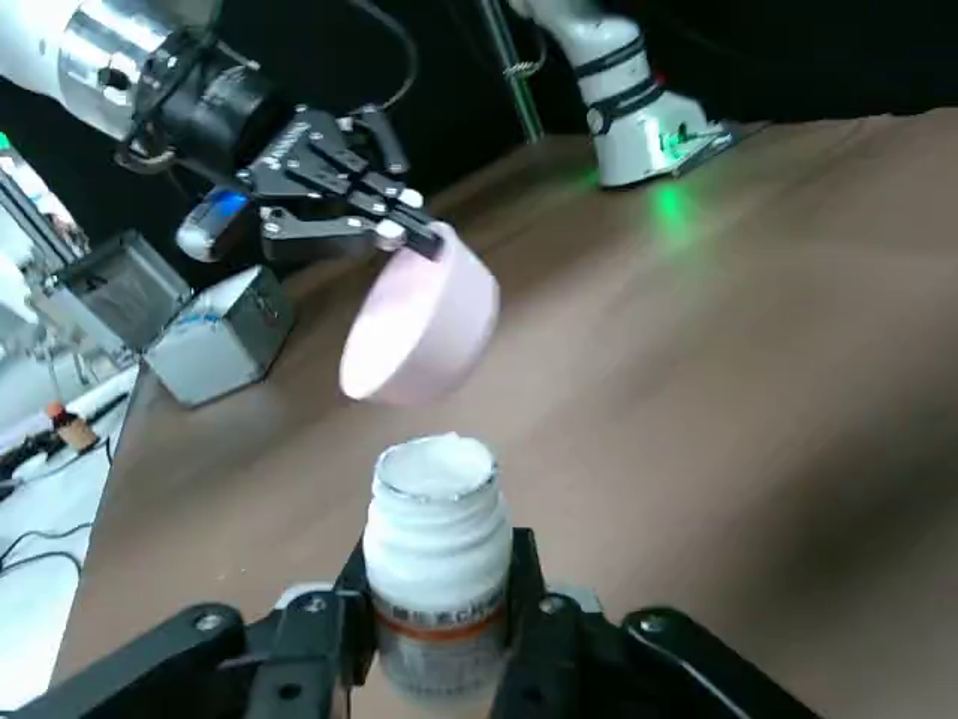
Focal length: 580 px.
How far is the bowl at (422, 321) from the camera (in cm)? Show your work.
True size: about 10.2 cm
Edges: (385, 402), (465, 242)
Apparent size = sqrt((465 - 385)^2 + (402 - 242)^2) = 179 px
Distance from the camera = focal length * true size / apparent size = 580 * 10.2 / 179 = 33.1 cm
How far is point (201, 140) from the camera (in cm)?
34.8
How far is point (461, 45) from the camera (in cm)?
146.0
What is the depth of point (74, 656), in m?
0.552
